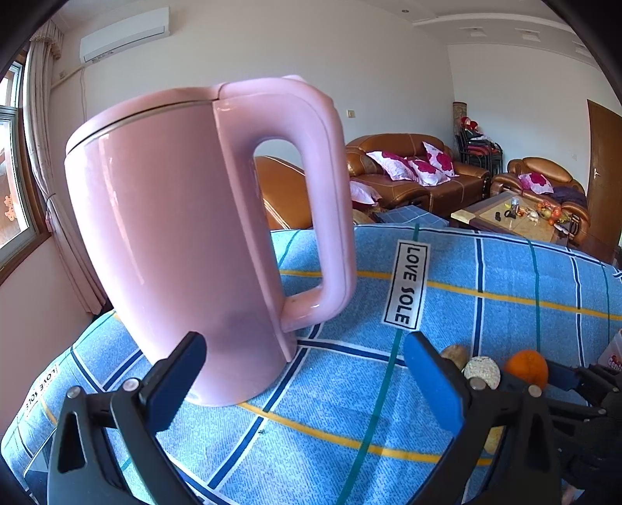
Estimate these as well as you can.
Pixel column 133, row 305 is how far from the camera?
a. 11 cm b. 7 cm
a
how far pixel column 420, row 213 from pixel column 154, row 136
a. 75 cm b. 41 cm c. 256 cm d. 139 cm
d
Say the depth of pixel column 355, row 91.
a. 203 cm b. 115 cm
a
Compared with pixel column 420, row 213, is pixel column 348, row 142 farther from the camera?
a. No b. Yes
b
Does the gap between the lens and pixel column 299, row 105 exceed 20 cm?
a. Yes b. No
b
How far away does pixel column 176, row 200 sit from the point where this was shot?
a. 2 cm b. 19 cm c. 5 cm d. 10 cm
d
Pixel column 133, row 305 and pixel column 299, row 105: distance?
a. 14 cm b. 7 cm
a
